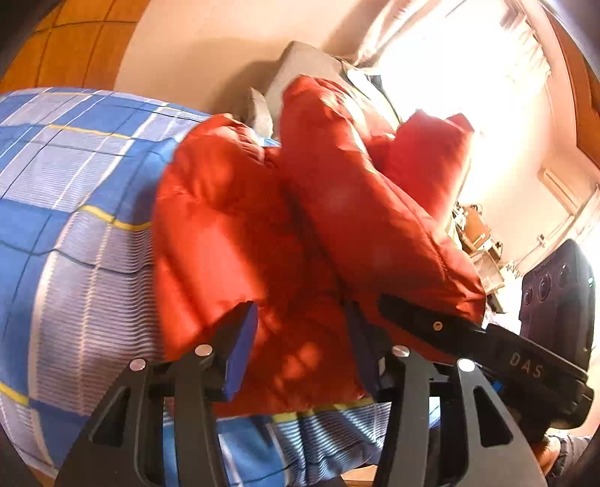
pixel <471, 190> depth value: 1915 millimetres
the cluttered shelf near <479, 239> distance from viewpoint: 1841 millimetres
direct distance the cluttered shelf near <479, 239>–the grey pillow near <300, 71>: 2231 millimetres
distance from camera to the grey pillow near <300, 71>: 840 millimetres
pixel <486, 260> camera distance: 1393 millimetres
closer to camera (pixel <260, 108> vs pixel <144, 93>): pixel <260, 108>
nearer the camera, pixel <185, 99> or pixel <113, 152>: pixel <113, 152>
